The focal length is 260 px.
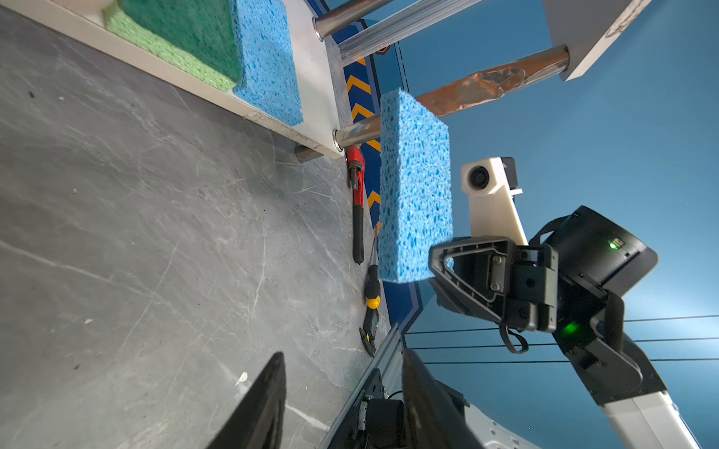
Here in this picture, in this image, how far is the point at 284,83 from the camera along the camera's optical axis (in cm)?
23.7

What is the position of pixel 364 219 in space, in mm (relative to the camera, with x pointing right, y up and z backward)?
(8, 12, -609)

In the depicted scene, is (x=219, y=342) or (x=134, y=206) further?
(x=219, y=342)

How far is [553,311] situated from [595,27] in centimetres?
23.1

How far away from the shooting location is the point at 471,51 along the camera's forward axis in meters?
0.669

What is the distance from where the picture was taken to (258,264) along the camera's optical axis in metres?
0.266

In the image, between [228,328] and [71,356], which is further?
[228,328]

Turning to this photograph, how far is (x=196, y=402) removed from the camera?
0.186m

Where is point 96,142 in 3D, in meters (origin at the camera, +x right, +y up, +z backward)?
(-0.165, 0.048, -0.154)

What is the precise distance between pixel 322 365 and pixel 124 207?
0.914 ft

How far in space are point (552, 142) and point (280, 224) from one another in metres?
0.623

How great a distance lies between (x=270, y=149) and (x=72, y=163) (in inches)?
7.66

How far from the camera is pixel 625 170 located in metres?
0.565

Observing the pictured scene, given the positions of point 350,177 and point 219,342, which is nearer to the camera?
point 219,342

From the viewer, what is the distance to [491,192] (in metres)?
0.253

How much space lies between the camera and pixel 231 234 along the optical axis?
0.241m

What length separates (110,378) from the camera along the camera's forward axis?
0.471ft

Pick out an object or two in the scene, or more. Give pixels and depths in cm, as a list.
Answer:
- blue sponge (415, 189): 20.2 cm
- bench (141, 230): 17.0 cm
